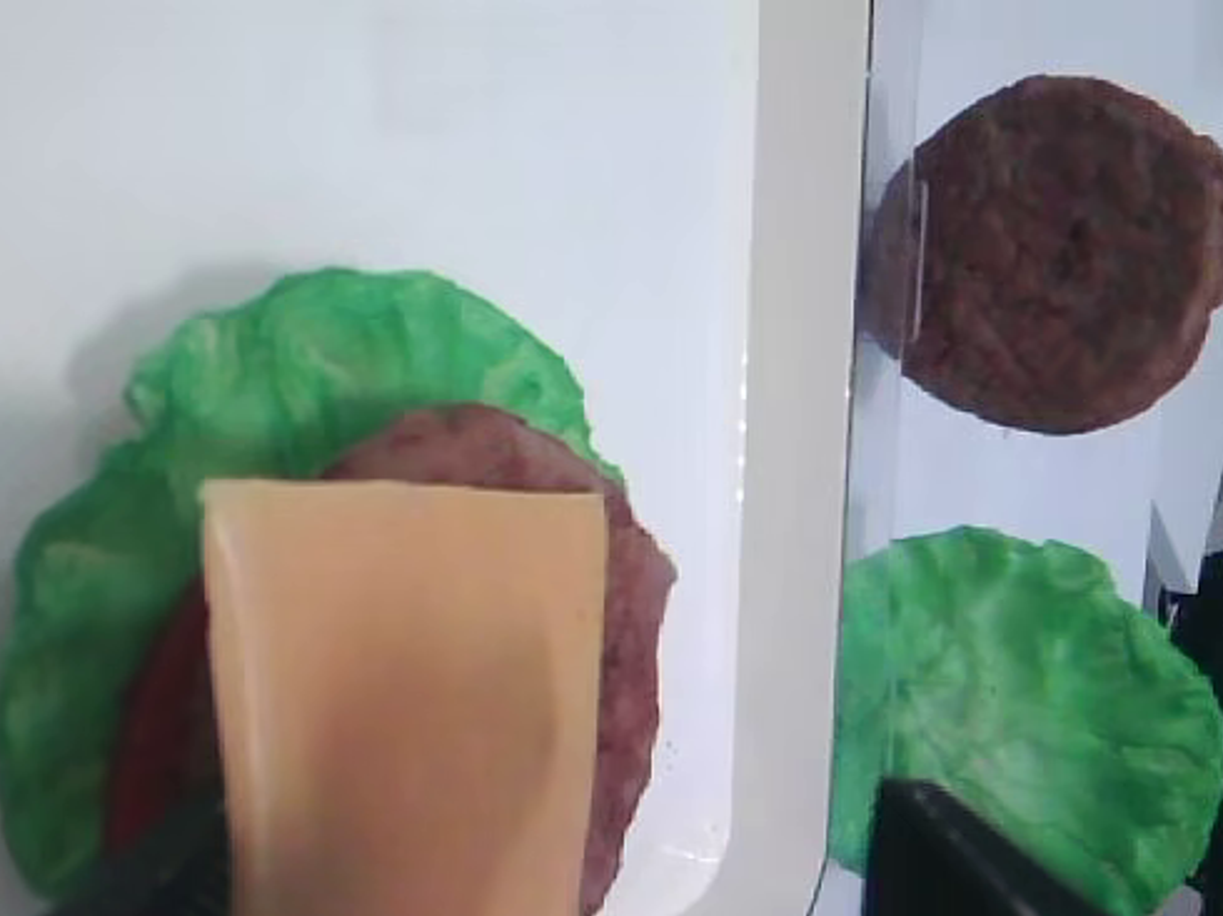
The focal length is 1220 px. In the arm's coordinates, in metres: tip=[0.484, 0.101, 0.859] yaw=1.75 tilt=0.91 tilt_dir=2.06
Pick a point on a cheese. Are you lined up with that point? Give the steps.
Cheese: at (405, 635)
Going straight down, the gripper lands at: (429, 785)
Error right in the picture ≈ -0.003 m
Error up in the picture ≈ 0.018 m
Picture right, in the arm's axes = (cos(yaw), sin(yaw)) = (cos(1.75), sin(1.75)) = (-0.178, 0.984)
Picture up, in the arm's axes = (-sin(yaw), cos(yaw)) = (-0.984, -0.178)
Move = error right × picture right + error up × picture up = -0.003 × (-0.178, 0.984) + 0.018 × (-0.984, -0.178) = (-0.017, -0.006) m
New position = tip + move = (0.484, 0.101) + (-0.017, -0.006) = (0.467, 0.095) m
Length of the move = √((-0.017)² + (-0.006)²) = 0.018 m
Lined up (within 0.02 m)? 0.018 < 0.02, so yes
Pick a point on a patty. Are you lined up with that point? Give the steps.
Patty: at (1054, 243)
Going straight down, the gripper lands at: (429, 785)
Error right in the picture ≈ 0.227 m
Error up in the picture ≈ 0.078 m
Picture right, in the arm's axes = (cos(yaw), sin(yaw)) = (cos(1.75), sin(1.75)) = (-0.178, 0.984)
Picture up, in the arm's axes = (-sin(yaw), cos(yaw)) = (-0.984, -0.178)
Move = error right × picture right + error up × picture up = 0.227 × (-0.178, 0.984) + 0.078 × (-0.984, -0.178) = (-0.117, 0.209) m
New position = tip + move = (0.484, 0.101) + (-0.117, 0.209) = (0.367, 0.310) m
Length of the move = √((-0.117)² + 0.209²) = 0.240 m
Lined up (within 0.02 m)? 0.240 ≥ 0.02, so no
